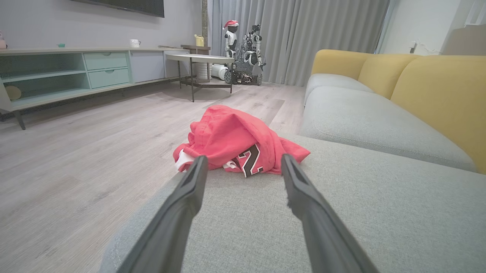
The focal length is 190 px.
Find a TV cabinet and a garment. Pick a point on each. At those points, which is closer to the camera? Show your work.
TV cabinet: at (76, 72), depth ~ 143.3 cm
Garment: at (235, 140), depth ~ 33.3 cm
Comparison: 33.3 < 143.3
Closer to the camera: garment
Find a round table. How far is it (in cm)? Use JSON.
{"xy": [201, 60], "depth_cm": 190.8}
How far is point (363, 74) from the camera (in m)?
2.282
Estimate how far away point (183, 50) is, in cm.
260.2
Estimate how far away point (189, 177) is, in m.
0.089
